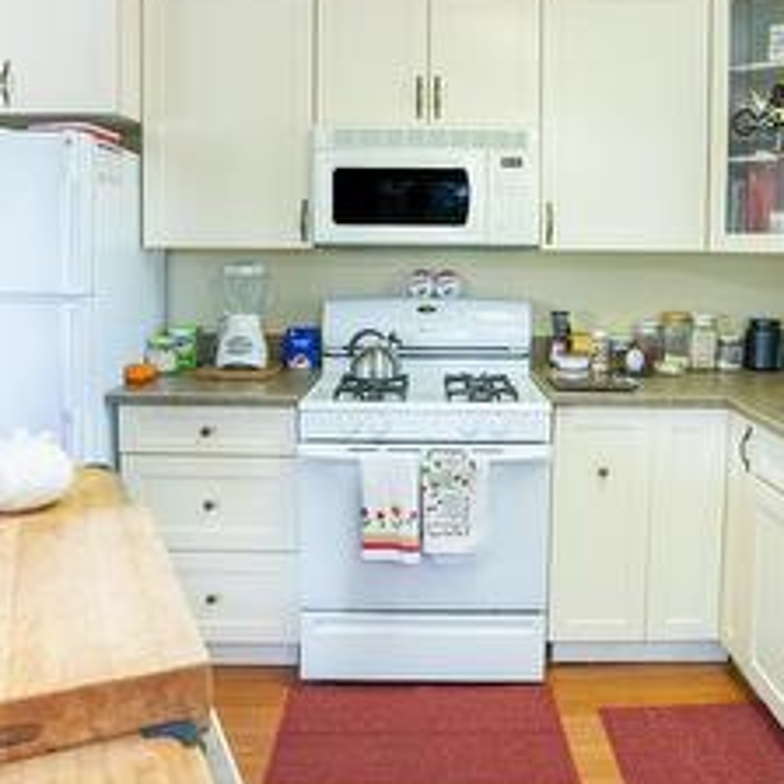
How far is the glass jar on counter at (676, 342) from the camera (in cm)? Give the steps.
Endpoints: (675, 310), (677, 374)
True span ≈ 25.0 cm
Span in pixels = √((677 - 675)² + (374 - 310)²) = 64 px
Focal length ≈ 760 px
Depth = focal length × true span / span in pixels = 760 × 25.0 / 64 = 296.9 cm
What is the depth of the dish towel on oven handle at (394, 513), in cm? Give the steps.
Endpoints: (390, 452), (391, 560)
True span ≈ 31.7 cm
Span in pixels = √((391 - 390)² + (560 - 452)²) = 108 px
Depth = focal length × true span / span in pixels = 760 × 31.7 / 108 = 223.1 cm
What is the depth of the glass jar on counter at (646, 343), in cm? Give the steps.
Endpoints: (646, 318), (650, 375)
True span ≈ 21.9 cm
Span in pixels = √((650 - 646)² + (375 - 318)²) = 57 px
Depth = focal length × true span / span in pixels = 760 × 21.9 / 57 = 292.0 cm
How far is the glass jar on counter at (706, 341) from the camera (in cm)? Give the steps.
Endpoints: (706, 313), (702, 370)
True span ≈ 21.5 cm
Span in pixels = √((706 - 702)² + (370 - 313)²) = 57 px
Depth = focal length × true span / span in pixels = 760 × 21.5 / 57 = 286.7 cm
